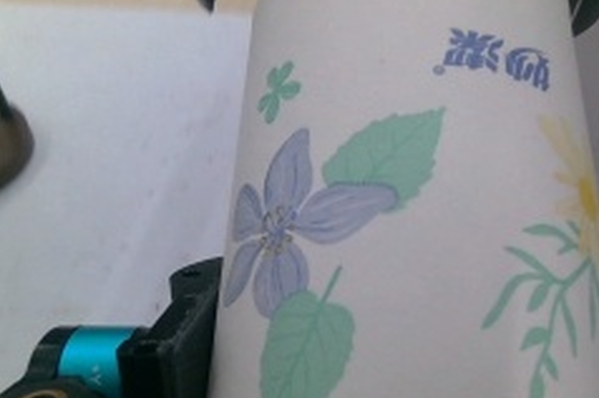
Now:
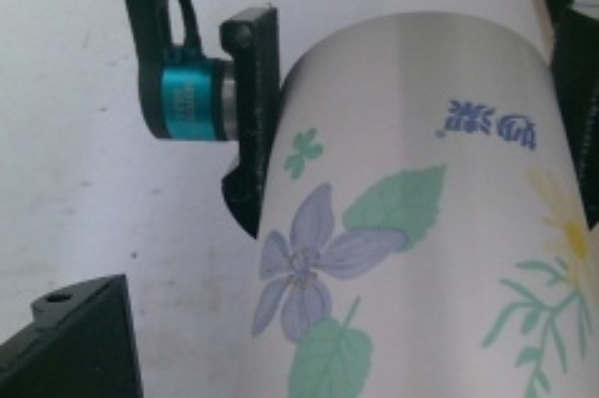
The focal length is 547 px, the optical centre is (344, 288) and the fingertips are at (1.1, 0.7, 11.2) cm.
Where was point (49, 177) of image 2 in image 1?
[97, 239]
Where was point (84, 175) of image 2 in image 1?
[126, 240]
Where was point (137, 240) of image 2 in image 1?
[161, 295]
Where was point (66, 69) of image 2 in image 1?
[126, 162]
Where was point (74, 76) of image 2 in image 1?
[131, 168]
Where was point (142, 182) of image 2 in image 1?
[174, 251]
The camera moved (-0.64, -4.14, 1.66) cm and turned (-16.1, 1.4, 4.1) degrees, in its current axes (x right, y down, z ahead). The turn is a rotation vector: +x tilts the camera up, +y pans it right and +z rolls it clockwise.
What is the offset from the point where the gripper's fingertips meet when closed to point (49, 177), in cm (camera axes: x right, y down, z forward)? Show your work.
In image 1: (97, 239)
Lens distortion: small
Without the rotation = (97, 239) rotated by (16.1, -1.4, -4.1) degrees = (55, 95)
Disparity in y = 95 - 177 = -82 px
Pixels from centre = 95 - 288 = -193 px
Depth = (focal length × move down - pixels from centre × move ahead) / disparity = (547 × (-4.14) - (-193) × 1.66) / (-82) = (-2264.58 - (-320.38)) / (-82) = -1944.2 / (-82) = 23.7 cm
Right of the camera = (x - centre x) × depth / focal length = (49 - 344) × 23.7 / 547 = -12.8 cm
Down from the camera = (y - centre y) × depth / focal length = (177 - 288) × 23.7 / 547 = -4.8 cm
Offset = (right, down, depth) - fingertips = (-12.8, -4.8, 23.7) - (1.1, 0.7, 11.2) = (-13.9, -5.5, 12.5) cm
If I closed now, would that point be between the fingertips? no
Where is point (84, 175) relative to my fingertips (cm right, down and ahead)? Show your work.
In image 1: (126, 240)
Lens distortion: small
Without the rotation = (126, 240) rotated by (16.1, -1.4, -4.1) degrees = (87, 94)
Disparity in y = 94 - 175 = -81 px
Pixels from centre = 94 - 288 = -194 px
Depth = (focal length × move down - pixels from centre × move ahead) / disparity = (547 × (-4.14) - (-194) × 1.66) / (-81) = (-2264.58 - (-322.04)) / (-81) = -1942.54 / (-81) = 24.0 cm
Right of the camera = (x - centre x) × depth / focal length = (84 - 344) × 24.0 / 547 = -11.4 cm
Down from the camera = (y - centre y) × depth / focal length = (175 - 288) × 24.0 / 547 = -5.0 cm
Offset = (right, down, depth) - fingertips = (-11.4, -5.0, 24.0) - (1.1, 0.7, 11.2) = (-12.5, -5.7, 12.8) cm
If I closed now, would that point be between the fingertips? no
